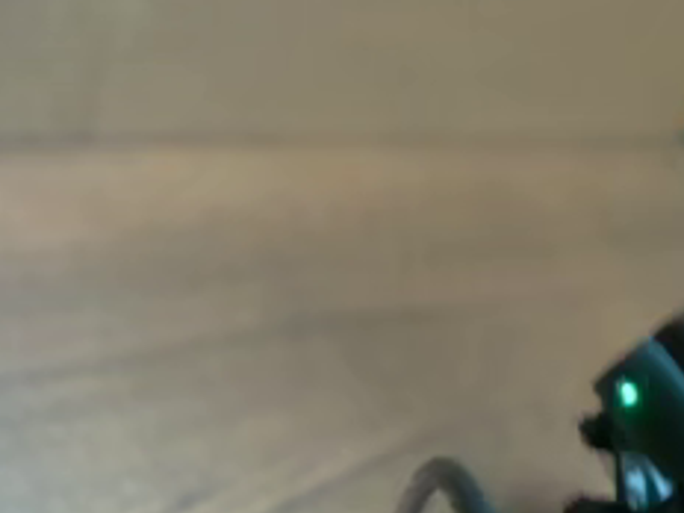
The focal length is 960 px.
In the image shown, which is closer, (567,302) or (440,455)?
(440,455)

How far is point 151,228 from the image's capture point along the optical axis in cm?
62.4

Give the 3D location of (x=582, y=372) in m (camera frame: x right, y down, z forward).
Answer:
(0.181, 0.087, 0.701)

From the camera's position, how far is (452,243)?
741 mm

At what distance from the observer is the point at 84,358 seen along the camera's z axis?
1.776 feet

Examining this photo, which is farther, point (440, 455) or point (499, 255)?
point (499, 255)

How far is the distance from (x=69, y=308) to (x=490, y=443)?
0.265 meters

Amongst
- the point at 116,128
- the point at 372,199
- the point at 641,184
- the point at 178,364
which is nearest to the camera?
the point at 178,364

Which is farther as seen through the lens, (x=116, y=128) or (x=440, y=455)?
(x=116, y=128)

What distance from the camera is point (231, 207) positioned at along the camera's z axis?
0.665 metres

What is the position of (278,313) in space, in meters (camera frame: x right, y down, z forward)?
(-0.037, 0.037, 0.618)

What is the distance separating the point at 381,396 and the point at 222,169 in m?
0.197

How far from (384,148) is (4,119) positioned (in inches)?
11.27

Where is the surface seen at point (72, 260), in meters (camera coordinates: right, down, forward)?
(-0.148, 0.004, 0.583)

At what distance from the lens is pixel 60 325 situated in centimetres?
55.0

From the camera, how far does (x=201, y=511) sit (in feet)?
1.657

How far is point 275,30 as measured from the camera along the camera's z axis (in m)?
0.639

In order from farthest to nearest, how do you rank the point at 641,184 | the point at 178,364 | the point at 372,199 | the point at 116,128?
the point at 641,184 > the point at 372,199 > the point at 116,128 > the point at 178,364

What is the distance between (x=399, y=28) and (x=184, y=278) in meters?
0.232

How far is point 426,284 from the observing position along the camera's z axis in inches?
27.37

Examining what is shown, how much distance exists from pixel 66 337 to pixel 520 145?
0.477m

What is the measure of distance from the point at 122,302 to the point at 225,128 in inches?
6.61

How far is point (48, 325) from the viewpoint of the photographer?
547 millimetres
